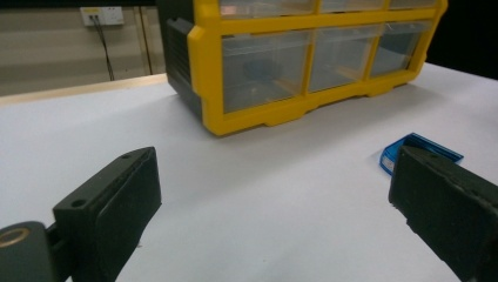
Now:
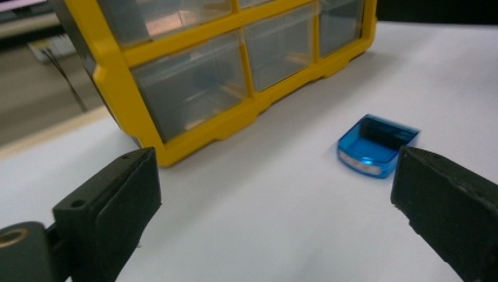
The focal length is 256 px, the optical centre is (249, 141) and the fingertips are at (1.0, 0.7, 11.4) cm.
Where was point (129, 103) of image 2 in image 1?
[211, 67]
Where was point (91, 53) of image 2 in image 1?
[192, 13]
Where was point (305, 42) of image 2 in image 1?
[358, 60]
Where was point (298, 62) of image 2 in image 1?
[347, 77]
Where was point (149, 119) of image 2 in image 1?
[220, 87]
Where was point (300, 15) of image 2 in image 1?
[366, 32]
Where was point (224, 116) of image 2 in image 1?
[276, 106]
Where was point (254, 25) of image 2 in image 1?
[327, 30]
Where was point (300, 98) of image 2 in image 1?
[343, 108]
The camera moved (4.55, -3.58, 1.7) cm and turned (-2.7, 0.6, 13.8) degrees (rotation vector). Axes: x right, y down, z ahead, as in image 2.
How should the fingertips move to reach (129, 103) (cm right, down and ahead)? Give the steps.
Same point in image 1: (211, 67)
Lens distortion: small
Corrected for the turn = (211, 67) rotated by (2.7, -0.6, -13.8) degrees = (189, 65)
Disparity in x = 189 − 129 = 60 px
Pixels from centre = 189 − 249 = -60 px
Depth = (focal length × move right − pixels from centre × move ahead) / disparity = (256 × 4.55 − (-60) × 1.7) / 60 = (1164.8 − (-102)) / 60 = 1266.8 / 60 = 21.1 cm
Right of the camera = (x − centre x) × depth / focal length = (129 − 249) × 21.1 / 256 = -9.9 cm
Down from the camera = (y − centre y) × depth / focal length = (103 − 141) × 21.1 / 256 = -3.1 cm
From the fingertips = (right, down, depth) − fingertips = (-9.9, -3.1, 21.1) − (1.0, 0.7, 11.4) = (-10.9, -3.8, 9.7) cm
Is that point where the fingertips would close? no
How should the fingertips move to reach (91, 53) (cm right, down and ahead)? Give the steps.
Same point in image 1: (192, 13)
Lens distortion: small
Corrected for the turn = (192, 13) rotated by (2.7, -0.6, -13.8) degrees = (157, 16)
Disparity in x = 157 − 91 = 66 px
Pixels from centre = 157 − 249 = -92 px
Depth = (focal length × move right − pixels from centre × move ahead) / disparity = (256 × 4.55 − (-92) × 1.7) / 66 = (1164.8 − (-156.4)) / 66 = 1321.2 / 66 = 20.0 cm
Right of the camera ≈ -12.5 cm
Down from the camera ≈ -6.9 cm
From the fingertips = (right, down, depth) − fingertips = (-12.5, -6.9, 20.0) − (1.0, 0.7, 11.4) = (-13.5, -7.6, 8.6) cm
Is that point where the fingertips would close? no
